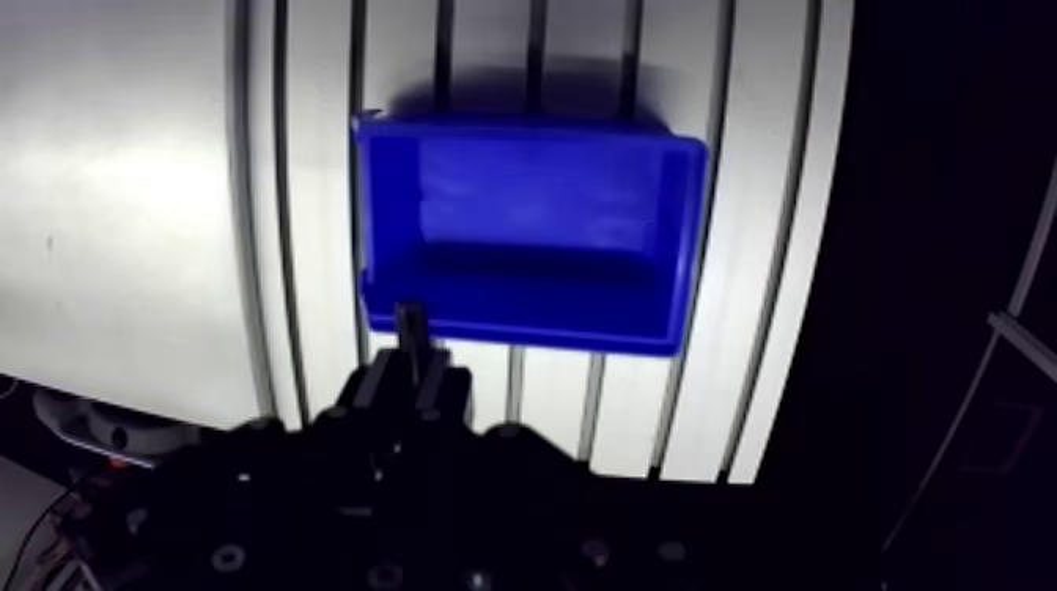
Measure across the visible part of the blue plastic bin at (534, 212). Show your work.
True size ≈ 10.4 cm
Edge pixels: (516, 343), (532, 120)
Apparent size = √((532 − 516)² + (343 − 120)²) = 224 px
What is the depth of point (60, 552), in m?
1.56
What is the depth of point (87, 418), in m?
0.43
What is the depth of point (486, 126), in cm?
24.8
